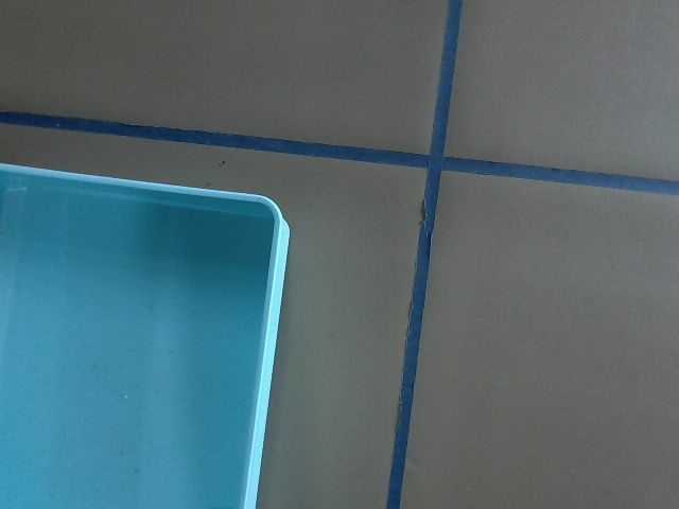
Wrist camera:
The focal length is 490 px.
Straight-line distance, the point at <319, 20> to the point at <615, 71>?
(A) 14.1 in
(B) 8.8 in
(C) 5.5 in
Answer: (B) 8.8 in
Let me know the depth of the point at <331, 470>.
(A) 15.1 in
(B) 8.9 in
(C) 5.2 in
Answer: (A) 15.1 in
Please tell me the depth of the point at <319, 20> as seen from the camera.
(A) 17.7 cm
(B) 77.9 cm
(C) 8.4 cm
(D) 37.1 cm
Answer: (D) 37.1 cm
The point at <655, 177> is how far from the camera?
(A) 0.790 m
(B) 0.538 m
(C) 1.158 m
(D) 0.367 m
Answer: (D) 0.367 m
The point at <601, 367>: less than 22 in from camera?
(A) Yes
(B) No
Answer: (A) Yes
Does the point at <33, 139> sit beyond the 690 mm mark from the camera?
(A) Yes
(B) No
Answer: (B) No
